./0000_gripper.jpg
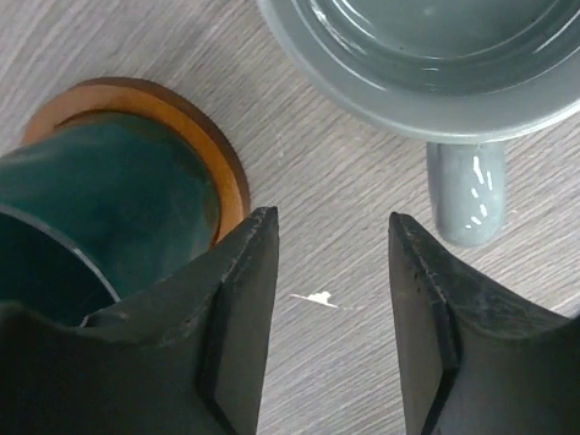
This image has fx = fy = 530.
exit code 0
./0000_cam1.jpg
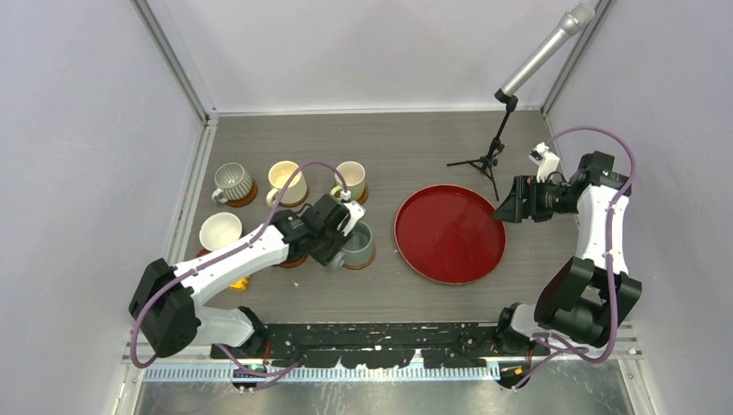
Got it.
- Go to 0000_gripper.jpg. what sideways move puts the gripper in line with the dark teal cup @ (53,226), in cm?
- left: 7.9 centimeters
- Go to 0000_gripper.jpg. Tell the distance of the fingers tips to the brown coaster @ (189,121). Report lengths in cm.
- 10.1 centimeters
